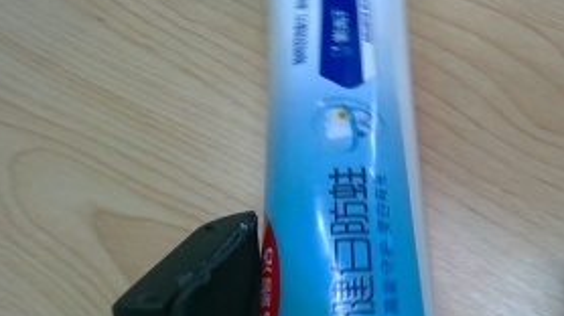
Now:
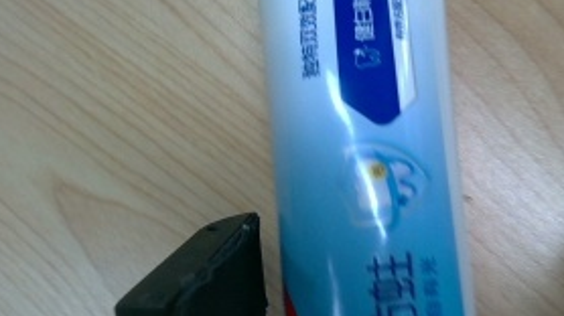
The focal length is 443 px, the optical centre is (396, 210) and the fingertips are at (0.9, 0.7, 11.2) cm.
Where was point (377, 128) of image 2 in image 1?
[344, 90]
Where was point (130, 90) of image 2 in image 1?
[161, 134]
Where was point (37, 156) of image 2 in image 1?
[81, 194]
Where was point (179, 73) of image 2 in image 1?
[200, 117]
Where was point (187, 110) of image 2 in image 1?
[206, 141]
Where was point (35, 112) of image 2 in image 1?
[82, 161]
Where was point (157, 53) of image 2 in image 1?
[182, 106]
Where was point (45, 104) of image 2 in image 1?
[91, 154]
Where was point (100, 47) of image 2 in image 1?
[137, 109]
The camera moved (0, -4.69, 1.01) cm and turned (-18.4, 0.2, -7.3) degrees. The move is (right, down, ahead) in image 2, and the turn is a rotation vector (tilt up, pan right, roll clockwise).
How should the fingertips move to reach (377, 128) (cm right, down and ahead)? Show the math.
Match in image 1: (344, 90)
Lens distortion: small
With the camera's turn undone = (344, 90) rotated by (18.4, -0.2, 7.3) degrees = (362, -91)
Parallax in y = -91 - 128 = -219 px
Pixels from centre = -91 - 210 = -301 px
Depth = (focal length * move down - pixels from centre * move ahead) / parallax = (443 * (-4.69) - (-301) * 1.01) / (-219) = (-2077.67 - (-304.01)) / (-219) = -1773.66 / (-219) = 8.1 cm
Right of the camera = (x - centre x) * depth / focal length = (377 - 396) * 8.1 / 443 = -0.3 cm
Down from the camera = (y - centre y) * depth / focal length = (128 - 210) * 8.1 / 443 = -1.5 cm
Offset = (right, down, depth) - fingertips = (-0.3, -1.5, 8.1) - (0.9, 0.7, 11.2) = (-1.2, -2.2, -3.1) cm
Is that point where the fingertips would close? no
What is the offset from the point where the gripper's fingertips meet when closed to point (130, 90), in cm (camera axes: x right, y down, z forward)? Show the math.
Match in image 1: (161, 134)
Lens distortion: small
With the camera's turn undone = (161, 134) rotated by (18.4, -0.2, 7.3) degrees = (151, -62)
Parallax in y = -62 - 90 = -152 px
Pixels from centre = -62 - 210 = -272 px
Depth = (focal length * move down - pixels from centre * move ahead) / parallax = (443 * (-4.69) - (-272) * 1.01) / (-152) = (-2077.67 - (-274.72)) / (-152) = -1802.95 / (-152) = 11.9 cm
Right of the camera = (x - centre x) * depth / focal length = (130 - 396) * 11.9 / 443 = -7.1 cm
Down from the camera = (y - centre y) * depth / focal length = (90 - 210) * 11.9 / 443 = -3.2 cm
Offset = (right, down, depth) - fingertips = (-7.1, -3.2, 11.9) - (0.9, 0.7, 11.2) = (-8.0, -3.9, 0.7) cm
Is that point where the fingertips would close? no
